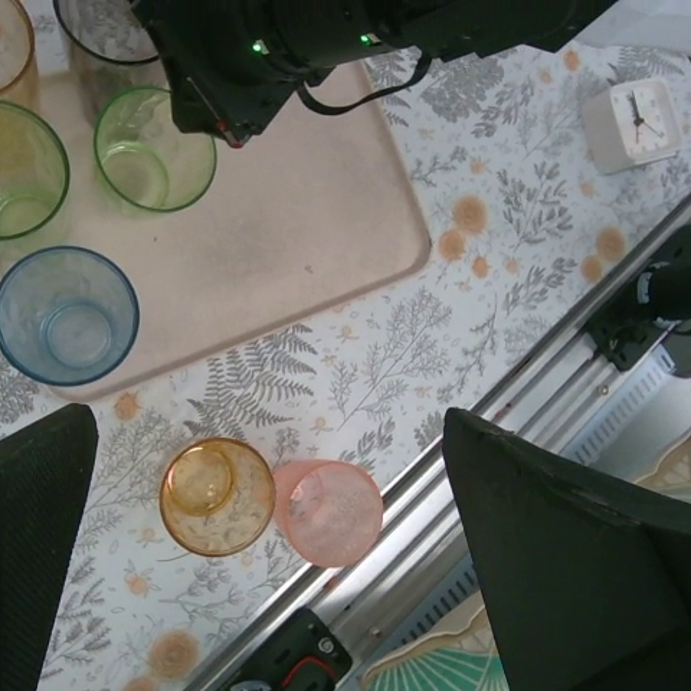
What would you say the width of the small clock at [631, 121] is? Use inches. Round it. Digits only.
4
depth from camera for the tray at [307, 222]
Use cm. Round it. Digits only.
52
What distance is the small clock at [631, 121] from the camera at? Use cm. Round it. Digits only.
60
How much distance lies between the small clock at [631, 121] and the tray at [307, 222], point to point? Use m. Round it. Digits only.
0.39
